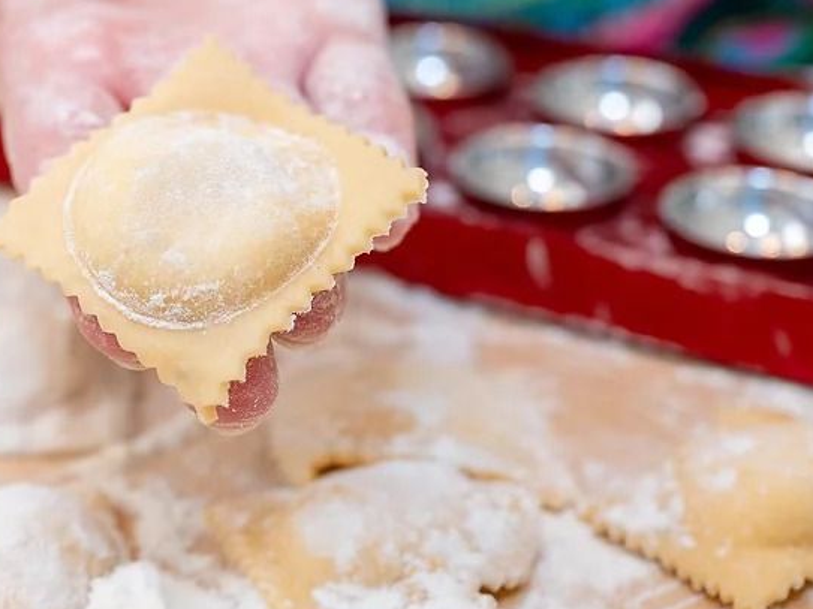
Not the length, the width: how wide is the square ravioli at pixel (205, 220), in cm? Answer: 5.3
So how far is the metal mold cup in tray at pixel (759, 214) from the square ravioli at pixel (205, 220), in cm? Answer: 15.5
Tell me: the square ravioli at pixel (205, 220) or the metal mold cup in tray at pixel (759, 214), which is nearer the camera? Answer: square ravioli
